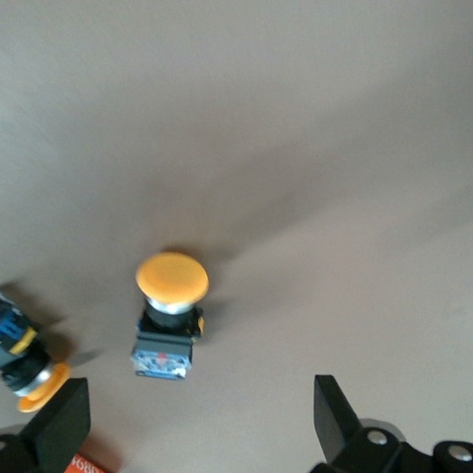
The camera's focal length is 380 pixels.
Work out how far the gripper fingertips are from the yellow-capped button near 170,278.
Answer: 0.064 m
